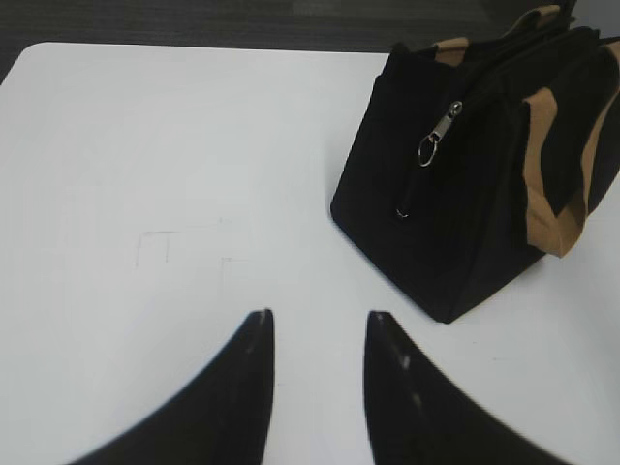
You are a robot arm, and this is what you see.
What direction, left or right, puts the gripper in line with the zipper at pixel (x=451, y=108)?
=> Right
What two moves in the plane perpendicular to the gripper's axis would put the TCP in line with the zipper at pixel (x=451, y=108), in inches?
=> Right: 3.2 inches / up: 1.3 inches
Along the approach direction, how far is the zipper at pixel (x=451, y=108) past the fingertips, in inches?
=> 7.6 inches
